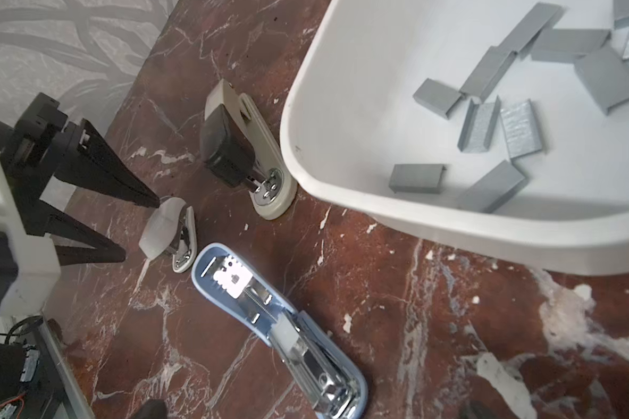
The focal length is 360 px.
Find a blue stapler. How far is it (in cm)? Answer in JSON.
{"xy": [279, 336], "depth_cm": 18.7}
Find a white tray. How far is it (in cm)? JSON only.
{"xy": [307, 110], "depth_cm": 17.7}
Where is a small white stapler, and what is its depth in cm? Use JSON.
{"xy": [164, 226], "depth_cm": 28.8}
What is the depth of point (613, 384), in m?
0.11
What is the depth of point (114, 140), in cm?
60.0
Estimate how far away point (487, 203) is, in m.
0.15
